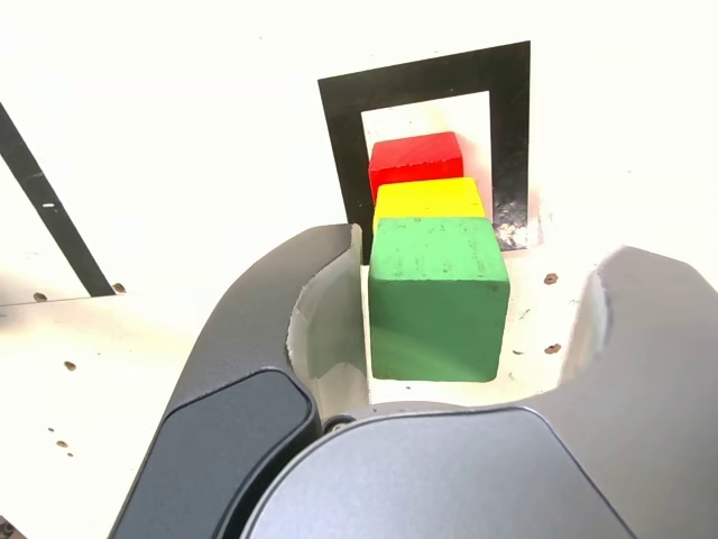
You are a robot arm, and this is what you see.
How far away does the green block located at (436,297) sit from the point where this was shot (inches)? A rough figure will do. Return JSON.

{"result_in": 5}

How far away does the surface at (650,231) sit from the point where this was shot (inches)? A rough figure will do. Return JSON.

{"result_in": 9}

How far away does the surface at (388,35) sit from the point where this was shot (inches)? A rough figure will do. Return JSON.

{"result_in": 8}

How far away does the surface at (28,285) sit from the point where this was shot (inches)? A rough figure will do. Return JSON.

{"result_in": 12}

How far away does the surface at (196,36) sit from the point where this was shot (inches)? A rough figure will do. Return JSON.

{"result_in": 8}

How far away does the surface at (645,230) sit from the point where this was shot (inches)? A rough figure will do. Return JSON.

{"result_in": 9}

